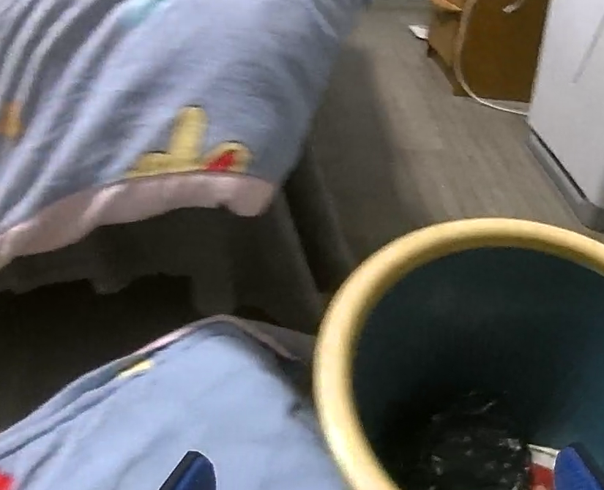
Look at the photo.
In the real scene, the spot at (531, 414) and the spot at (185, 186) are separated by 36.3 cm, point to point.
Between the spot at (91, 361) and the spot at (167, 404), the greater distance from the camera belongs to the spot at (91, 361).
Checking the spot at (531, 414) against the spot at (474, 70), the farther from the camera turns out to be the spot at (474, 70).
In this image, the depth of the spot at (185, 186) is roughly 24.4 cm.
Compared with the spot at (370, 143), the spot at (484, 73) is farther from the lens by 17.6 cm.
